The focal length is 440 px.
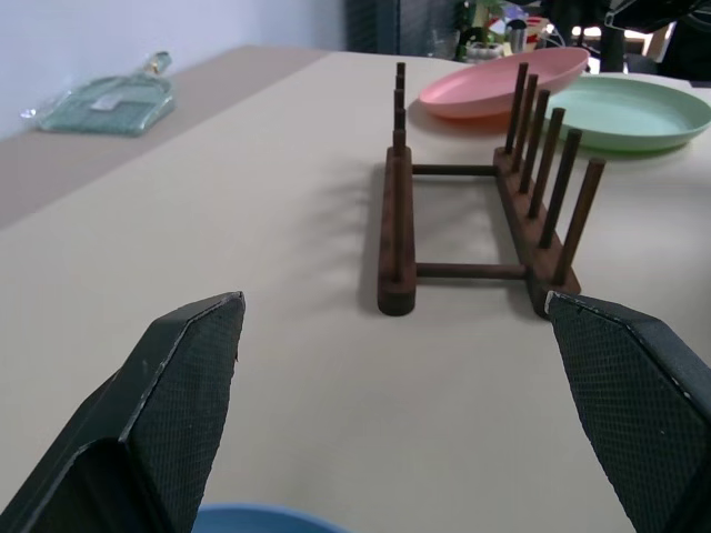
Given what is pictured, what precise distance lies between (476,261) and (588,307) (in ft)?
0.742

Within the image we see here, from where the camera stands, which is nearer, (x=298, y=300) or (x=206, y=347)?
(x=206, y=347)

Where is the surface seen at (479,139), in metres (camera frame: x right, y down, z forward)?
(0.133, -0.141, 0.469)

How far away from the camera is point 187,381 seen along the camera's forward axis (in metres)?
0.071

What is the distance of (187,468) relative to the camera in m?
0.070

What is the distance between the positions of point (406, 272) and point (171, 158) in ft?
1.062

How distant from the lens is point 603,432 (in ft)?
0.262

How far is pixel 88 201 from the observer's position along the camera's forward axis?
40.4cm

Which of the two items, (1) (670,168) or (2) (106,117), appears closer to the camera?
(1) (670,168)

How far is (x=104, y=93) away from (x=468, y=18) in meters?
1.047

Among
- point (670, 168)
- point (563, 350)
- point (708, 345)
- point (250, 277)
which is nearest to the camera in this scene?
point (563, 350)

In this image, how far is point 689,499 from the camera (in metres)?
0.062

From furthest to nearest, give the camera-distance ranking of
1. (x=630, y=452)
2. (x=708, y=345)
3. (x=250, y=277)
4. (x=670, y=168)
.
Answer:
1. (x=670, y=168)
2. (x=250, y=277)
3. (x=708, y=345)
4. (x=630, y=452)

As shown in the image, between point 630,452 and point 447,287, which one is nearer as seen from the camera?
point 630,452

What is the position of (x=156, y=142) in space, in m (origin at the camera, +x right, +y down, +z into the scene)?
(-0.232, -0.148, 0.505)

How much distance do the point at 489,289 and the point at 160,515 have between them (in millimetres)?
251

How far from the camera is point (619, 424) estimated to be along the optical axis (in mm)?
75

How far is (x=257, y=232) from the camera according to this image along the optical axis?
0.348 m

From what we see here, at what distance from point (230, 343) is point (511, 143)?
1.199ft

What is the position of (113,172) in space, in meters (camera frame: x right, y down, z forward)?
(-0.251, -0.101, 0.450)

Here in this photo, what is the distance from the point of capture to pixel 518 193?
343mm

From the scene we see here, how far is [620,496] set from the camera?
7.5 cm
